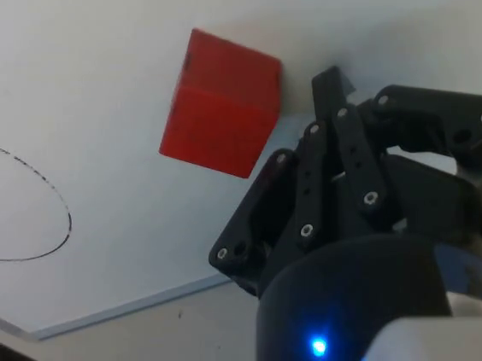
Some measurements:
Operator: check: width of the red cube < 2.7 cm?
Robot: no
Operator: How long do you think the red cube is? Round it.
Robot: about 7 cm
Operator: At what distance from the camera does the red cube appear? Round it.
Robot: about 23 cm
